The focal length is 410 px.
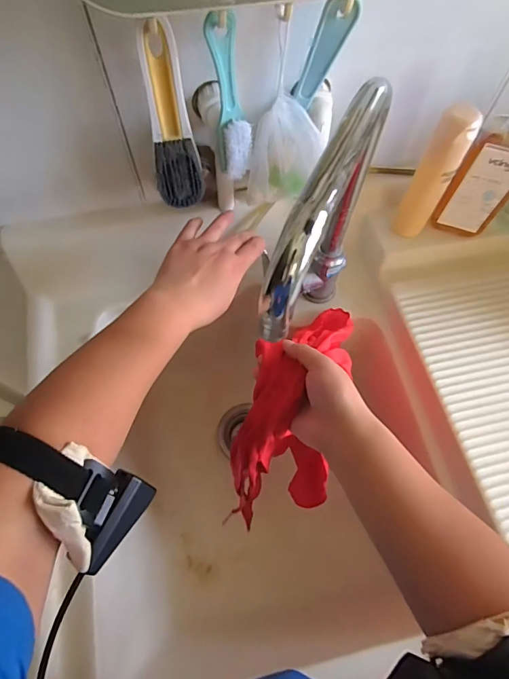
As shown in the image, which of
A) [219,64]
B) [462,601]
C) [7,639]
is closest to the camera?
[7,639]

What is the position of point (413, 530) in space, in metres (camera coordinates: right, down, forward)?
(0.115, 0.138, 0.293)

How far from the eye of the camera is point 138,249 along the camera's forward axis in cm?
57.8

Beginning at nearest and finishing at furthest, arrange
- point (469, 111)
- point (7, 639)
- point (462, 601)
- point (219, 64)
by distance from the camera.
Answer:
point (7, 639) < point (462, 601) < point (219, 64) < point (469, 111)

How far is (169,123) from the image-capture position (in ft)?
1.307

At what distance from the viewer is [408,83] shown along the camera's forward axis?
0.474m

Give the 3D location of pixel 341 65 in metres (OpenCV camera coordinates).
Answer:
(0.094, -0.296, 0.441)

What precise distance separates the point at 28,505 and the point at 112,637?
0.335m

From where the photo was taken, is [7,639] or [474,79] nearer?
[7,639]

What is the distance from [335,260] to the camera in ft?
1.660

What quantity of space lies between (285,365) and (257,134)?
23.9 cm

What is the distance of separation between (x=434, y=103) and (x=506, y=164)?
0.120 m

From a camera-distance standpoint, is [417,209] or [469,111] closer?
[469,111]

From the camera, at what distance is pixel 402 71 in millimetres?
461

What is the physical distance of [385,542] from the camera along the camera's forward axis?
1.001 feet

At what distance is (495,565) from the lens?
26.3 centimetres

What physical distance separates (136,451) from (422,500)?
1.519ft

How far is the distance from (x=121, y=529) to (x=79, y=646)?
220mm

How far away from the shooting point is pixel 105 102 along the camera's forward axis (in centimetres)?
41.0

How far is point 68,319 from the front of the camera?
1.897ft

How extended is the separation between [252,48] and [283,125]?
0.237 ft

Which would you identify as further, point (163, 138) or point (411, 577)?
point (163, 138)

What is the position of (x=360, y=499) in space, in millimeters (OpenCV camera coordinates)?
(83, 126, 321)
